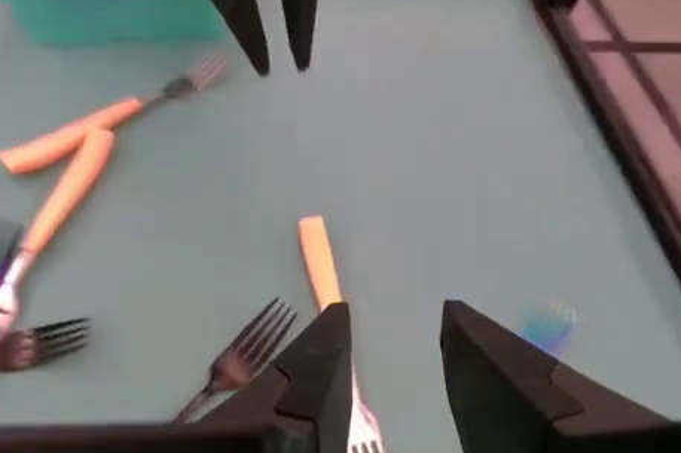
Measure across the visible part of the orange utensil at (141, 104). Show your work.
Real size: about 19.7 cm
Edge pixels: (6, 166), (225, 66)
Size in pixels = sqrt((225 - 6)^2 + (166 - 66)^2) = 241 px
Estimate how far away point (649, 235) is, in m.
0.42
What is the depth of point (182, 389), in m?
0.30
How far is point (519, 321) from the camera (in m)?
0.36
